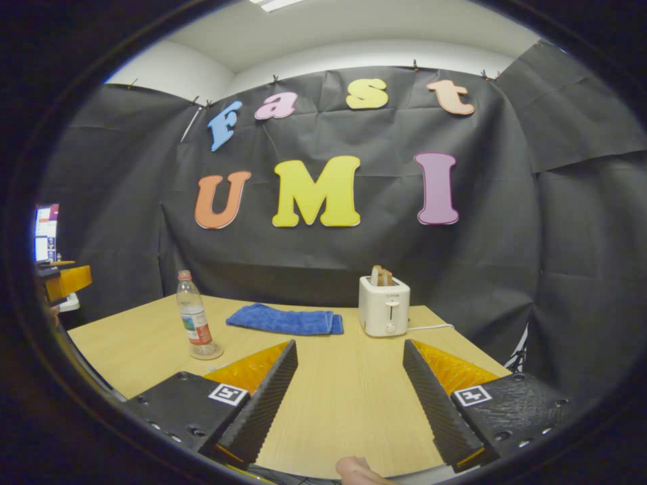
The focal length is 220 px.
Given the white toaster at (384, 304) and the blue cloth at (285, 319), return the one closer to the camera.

the white toaster

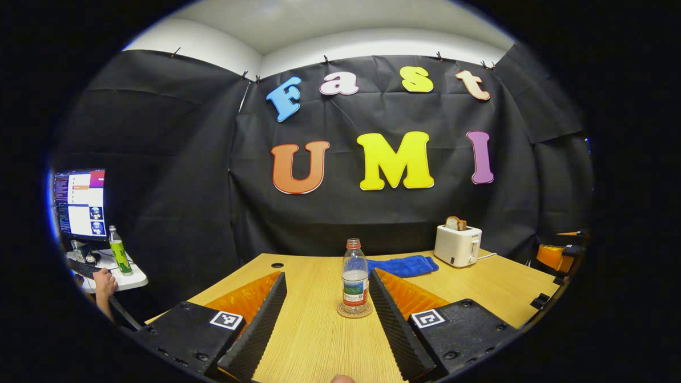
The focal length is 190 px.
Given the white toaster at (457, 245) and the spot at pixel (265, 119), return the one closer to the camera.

the white toaster at (457, 245)

